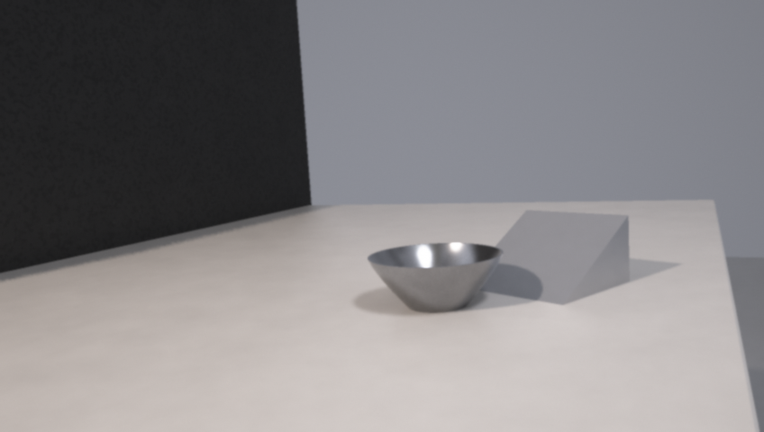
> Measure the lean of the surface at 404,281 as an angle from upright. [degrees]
34°
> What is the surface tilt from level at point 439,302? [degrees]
50°
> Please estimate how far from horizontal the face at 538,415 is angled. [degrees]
0°
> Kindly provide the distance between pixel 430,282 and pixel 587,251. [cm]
15 centimetres
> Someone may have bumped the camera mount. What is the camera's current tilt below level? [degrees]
7°
